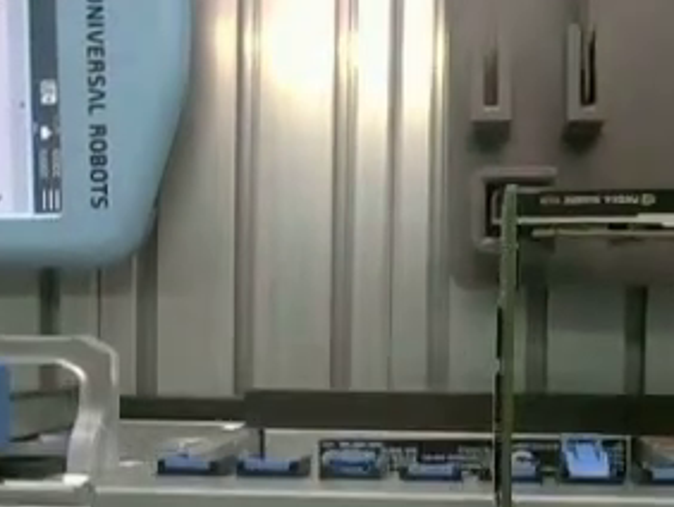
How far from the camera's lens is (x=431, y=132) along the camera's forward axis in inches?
15.21

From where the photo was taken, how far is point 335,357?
382mm

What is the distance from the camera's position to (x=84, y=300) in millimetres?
399

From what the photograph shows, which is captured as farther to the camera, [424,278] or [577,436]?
[424,278]

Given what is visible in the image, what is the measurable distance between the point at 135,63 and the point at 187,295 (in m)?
0.090

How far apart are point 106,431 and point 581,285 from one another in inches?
7.98

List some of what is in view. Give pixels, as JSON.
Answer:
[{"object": "stick", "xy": [505, 402]}]

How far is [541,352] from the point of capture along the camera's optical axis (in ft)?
1.219

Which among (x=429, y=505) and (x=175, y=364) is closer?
(x=429, y=505)

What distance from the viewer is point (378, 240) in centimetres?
38.4

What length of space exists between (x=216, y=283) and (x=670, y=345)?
18.5 centimetres

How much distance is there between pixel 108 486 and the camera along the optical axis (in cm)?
21.9

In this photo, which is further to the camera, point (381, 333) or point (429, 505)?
point (381, 333)

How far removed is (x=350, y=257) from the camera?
0.385 metres

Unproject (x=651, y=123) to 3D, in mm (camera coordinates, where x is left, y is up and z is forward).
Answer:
(-124, 52, 369)

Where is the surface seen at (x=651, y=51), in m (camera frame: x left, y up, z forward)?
(-0.124, 0.080, 0.373)

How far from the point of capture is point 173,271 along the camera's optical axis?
394 millimetres

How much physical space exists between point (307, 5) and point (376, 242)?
9.9 cm
